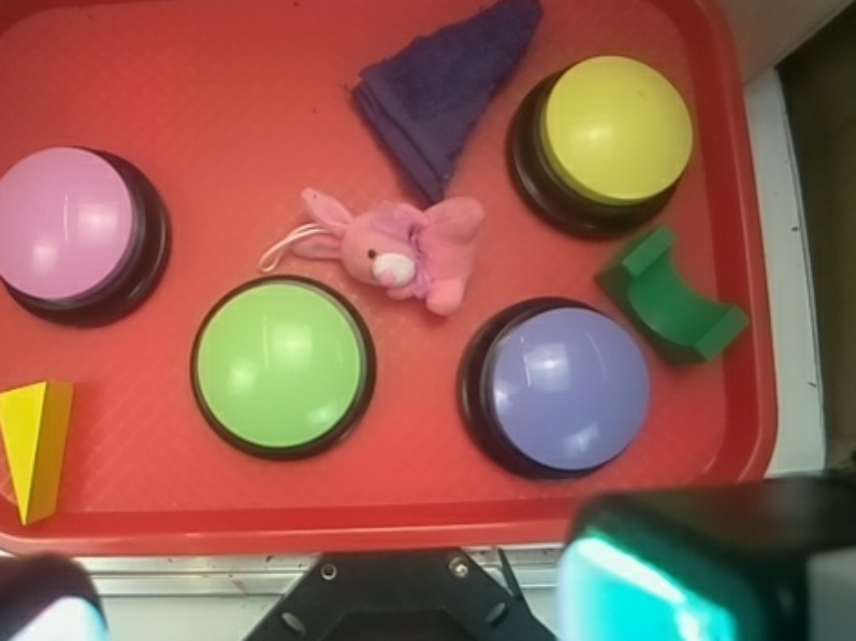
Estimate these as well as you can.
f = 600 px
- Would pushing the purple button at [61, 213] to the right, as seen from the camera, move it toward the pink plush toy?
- Yes
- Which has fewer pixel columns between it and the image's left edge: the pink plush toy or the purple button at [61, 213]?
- The purple button
